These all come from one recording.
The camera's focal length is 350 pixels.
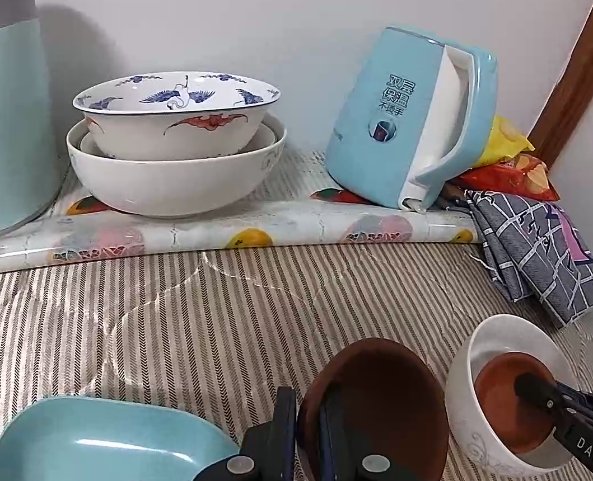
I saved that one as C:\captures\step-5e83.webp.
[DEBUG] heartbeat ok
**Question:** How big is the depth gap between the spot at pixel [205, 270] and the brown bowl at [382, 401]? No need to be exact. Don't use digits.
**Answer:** Thirteen centimetres

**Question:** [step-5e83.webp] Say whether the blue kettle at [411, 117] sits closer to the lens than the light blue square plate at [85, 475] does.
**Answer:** No

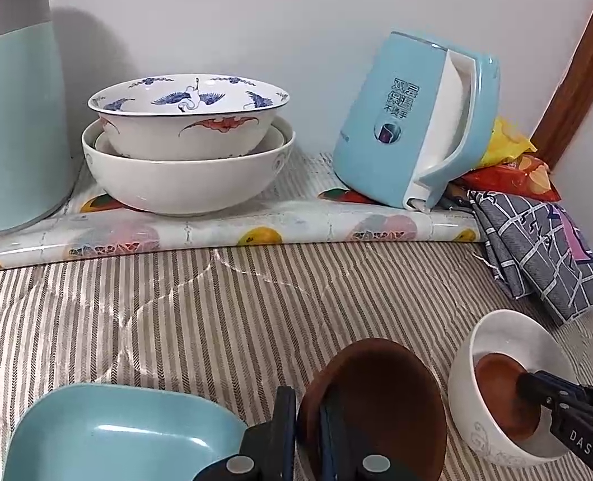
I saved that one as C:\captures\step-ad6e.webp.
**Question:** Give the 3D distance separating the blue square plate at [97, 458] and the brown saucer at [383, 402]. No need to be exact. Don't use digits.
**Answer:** Fifteen centimetres

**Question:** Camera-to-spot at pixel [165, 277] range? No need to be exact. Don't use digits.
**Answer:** Twenty-five centimetres

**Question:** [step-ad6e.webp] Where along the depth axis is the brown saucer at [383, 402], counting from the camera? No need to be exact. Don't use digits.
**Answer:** Thirteen centimetres

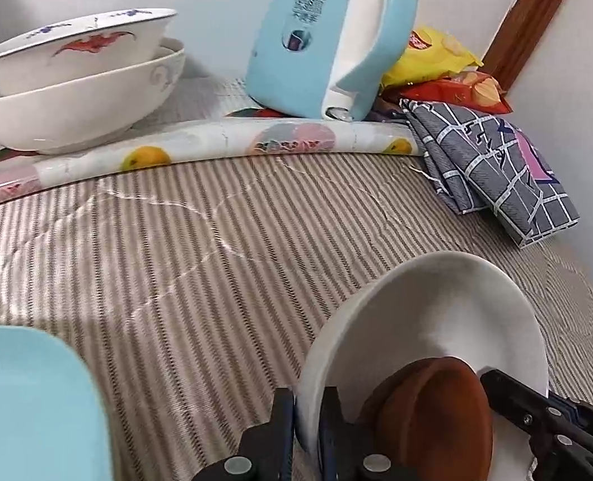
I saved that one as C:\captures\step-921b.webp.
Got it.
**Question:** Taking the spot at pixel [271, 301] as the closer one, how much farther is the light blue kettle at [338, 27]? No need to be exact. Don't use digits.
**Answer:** Seven centimetres

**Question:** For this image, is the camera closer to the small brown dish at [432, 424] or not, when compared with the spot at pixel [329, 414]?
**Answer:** No

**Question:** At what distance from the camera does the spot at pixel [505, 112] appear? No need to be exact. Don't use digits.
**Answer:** Thirty-seven centimetres

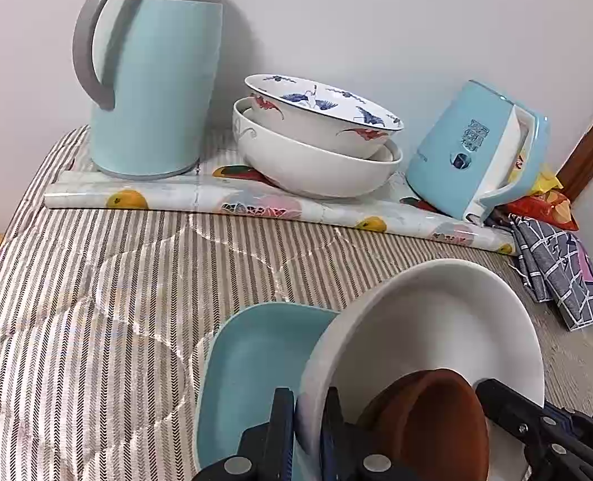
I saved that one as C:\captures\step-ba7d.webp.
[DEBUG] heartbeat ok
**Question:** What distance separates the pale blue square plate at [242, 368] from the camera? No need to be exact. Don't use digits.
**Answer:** Twenty centimetres

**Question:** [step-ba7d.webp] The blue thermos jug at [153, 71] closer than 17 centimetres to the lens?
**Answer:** No

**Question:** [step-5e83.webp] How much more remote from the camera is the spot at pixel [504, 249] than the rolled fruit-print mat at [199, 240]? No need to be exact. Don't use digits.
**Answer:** Eight centimetres

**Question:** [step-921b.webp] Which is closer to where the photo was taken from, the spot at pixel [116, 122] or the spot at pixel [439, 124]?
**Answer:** The spot at pixel [116, 122]

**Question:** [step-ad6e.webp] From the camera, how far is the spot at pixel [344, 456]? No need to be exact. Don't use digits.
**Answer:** Seven centimetres

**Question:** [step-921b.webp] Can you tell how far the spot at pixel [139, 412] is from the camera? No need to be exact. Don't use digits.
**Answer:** Fourteen centimetres

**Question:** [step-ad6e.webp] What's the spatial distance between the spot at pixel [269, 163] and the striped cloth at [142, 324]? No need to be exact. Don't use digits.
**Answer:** Fifteen centimetres

